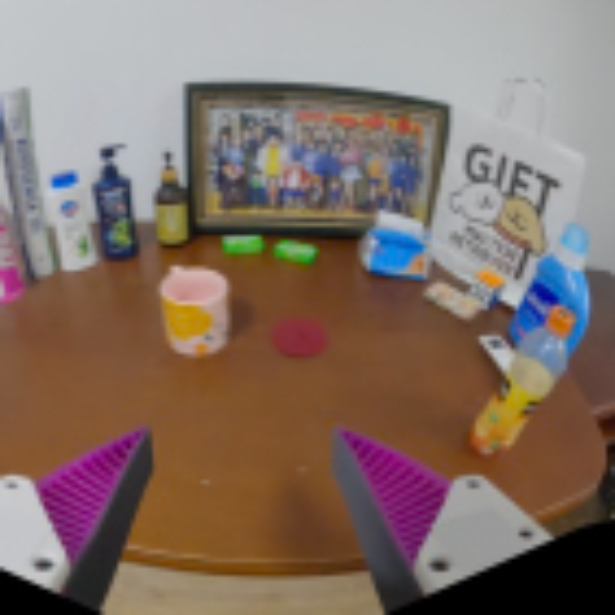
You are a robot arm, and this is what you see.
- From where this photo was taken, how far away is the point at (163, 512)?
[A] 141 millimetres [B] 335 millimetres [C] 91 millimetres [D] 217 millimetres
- B
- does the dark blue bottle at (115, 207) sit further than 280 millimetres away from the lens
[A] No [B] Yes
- B
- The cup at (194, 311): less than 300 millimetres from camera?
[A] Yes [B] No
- B
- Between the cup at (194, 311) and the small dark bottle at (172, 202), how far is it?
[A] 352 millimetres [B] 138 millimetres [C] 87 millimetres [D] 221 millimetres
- A
